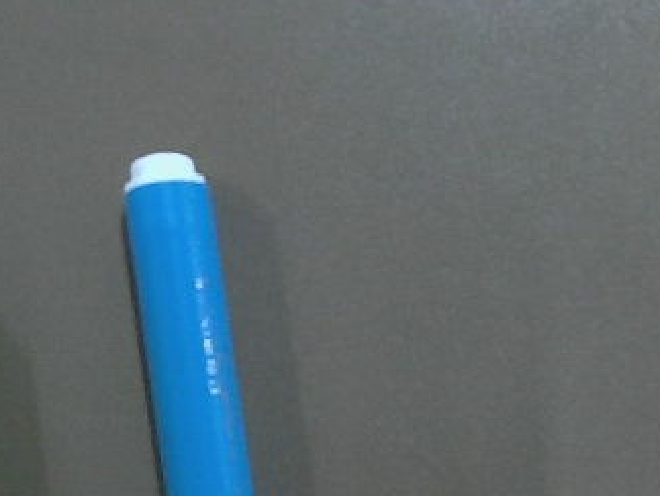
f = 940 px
From the viewpoint of this photo, the spot at (129, 174) is 17.7 cm away.
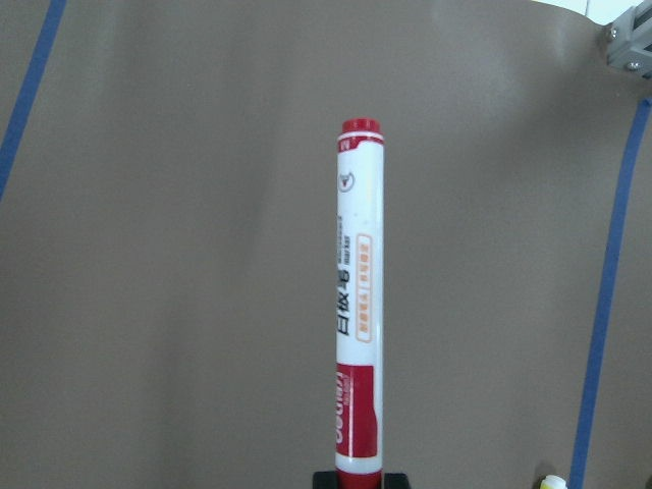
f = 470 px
From the viewpoint of this photo, the spot at (285, 151) is 30.8 cm away.
